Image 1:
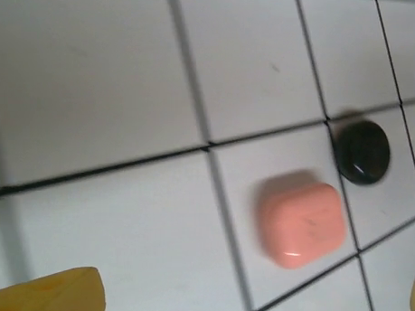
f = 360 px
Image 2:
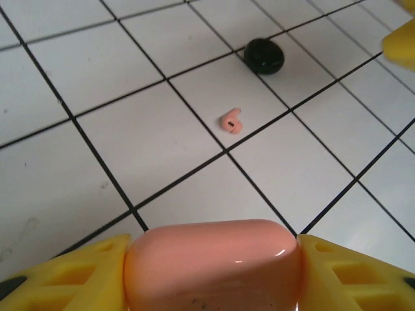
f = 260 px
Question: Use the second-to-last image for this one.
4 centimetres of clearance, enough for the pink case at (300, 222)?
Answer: nope

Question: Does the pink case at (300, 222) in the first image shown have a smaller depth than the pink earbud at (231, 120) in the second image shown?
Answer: yep

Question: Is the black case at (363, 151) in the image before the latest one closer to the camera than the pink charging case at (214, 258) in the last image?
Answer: nope

